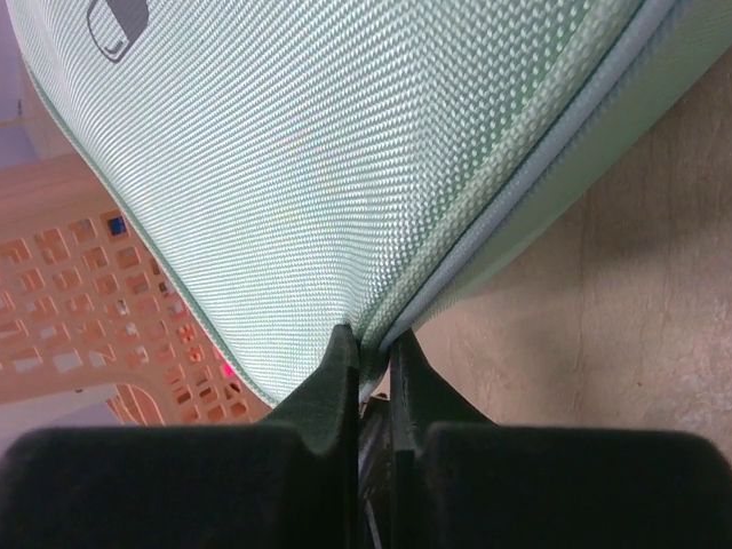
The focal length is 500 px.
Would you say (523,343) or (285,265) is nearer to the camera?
(285,265)

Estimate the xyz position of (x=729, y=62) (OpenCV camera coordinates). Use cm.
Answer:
(9.2, -5.4, 12.2)

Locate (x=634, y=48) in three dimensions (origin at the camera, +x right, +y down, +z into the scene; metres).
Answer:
(0.041, -0.035, 0.075)

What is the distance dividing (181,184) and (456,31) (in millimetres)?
113

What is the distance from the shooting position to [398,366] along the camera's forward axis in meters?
0.108

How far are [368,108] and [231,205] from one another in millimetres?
66

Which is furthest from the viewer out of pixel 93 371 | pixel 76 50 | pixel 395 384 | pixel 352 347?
pixel 93 371

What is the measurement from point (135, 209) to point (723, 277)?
0.208 metres

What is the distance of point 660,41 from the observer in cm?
7.5

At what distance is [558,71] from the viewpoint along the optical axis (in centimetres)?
7.8

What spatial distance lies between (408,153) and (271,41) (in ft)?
0.147

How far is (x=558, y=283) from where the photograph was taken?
0.184 meters

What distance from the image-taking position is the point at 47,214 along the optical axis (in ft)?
1.066

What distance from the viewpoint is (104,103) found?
0.581ft

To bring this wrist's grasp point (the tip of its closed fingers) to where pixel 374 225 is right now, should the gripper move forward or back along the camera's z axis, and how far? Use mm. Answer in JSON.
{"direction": "back", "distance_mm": 35}

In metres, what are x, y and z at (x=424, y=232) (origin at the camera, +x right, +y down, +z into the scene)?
(0.012, -0.009, 0.103)

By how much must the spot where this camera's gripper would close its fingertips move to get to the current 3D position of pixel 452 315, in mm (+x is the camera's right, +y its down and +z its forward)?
(38, 2, 85)

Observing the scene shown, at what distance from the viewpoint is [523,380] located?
21.6 centimetres

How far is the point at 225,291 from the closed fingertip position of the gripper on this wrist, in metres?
0.063

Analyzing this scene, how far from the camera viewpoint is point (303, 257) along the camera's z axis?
0.141m

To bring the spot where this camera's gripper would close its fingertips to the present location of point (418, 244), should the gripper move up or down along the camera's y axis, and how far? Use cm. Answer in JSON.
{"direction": "up", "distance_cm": 2.4}

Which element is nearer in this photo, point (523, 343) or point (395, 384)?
point (395, 384)

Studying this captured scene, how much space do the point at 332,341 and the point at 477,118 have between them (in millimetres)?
65

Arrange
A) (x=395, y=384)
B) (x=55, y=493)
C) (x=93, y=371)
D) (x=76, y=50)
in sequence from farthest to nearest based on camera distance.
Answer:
1. (x=93, y=371)
2. (x=76, y=50)
3. (x=395, y=384)
4. (x=55, y=493)

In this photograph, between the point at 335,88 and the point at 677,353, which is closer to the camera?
the point at 335,88

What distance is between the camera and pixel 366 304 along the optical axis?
0.123m
